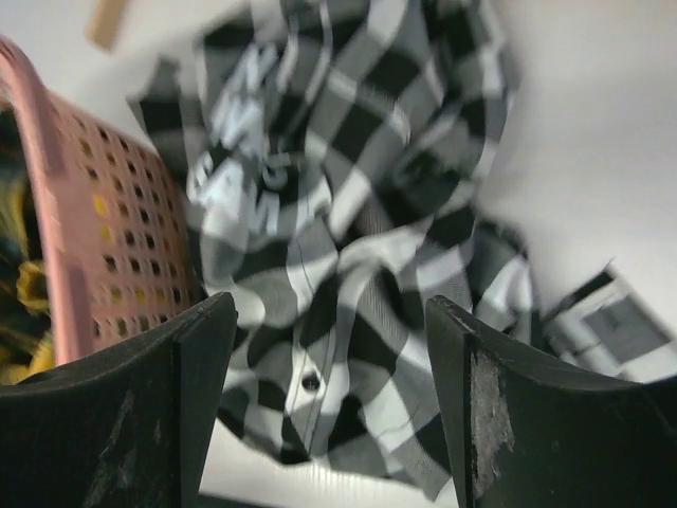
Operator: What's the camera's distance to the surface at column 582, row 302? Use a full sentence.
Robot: The z-distance from the camera to the surface at column 582, row 302 is 12.1in.
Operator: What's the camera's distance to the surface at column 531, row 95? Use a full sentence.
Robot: The z-distance from the camera to the surface at column 531, row 95 is 13.0in.
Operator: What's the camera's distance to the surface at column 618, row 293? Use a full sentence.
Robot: The z-distance from the camera to the surface at column 618, row 293 is 11.8in.
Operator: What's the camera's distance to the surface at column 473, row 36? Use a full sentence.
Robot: The z-distance from the camera to the surface at column 473, row 36 is 12.0in.
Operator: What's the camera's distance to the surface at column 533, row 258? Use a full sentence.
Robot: The z-distance from the camera to the surface at column 533, row 258 is 12.6in.
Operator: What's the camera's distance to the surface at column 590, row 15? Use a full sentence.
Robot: The z-distance from the camera to the surface at column 590, row 15 is 12.7in.
